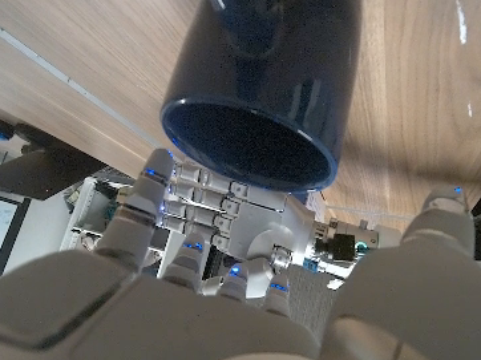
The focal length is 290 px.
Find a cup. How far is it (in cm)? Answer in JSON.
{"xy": [262, 59], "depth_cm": 10.2}
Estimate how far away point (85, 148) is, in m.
0.59
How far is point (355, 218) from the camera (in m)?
0.58
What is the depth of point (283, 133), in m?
0.16
